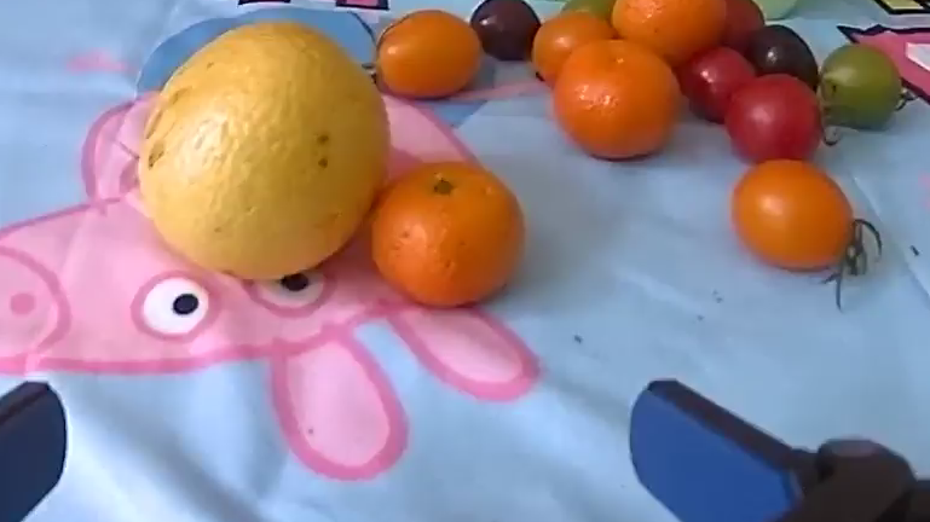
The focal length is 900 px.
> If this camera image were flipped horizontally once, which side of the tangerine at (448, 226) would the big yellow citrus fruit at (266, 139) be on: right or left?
right
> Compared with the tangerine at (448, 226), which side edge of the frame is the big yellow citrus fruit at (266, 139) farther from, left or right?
right
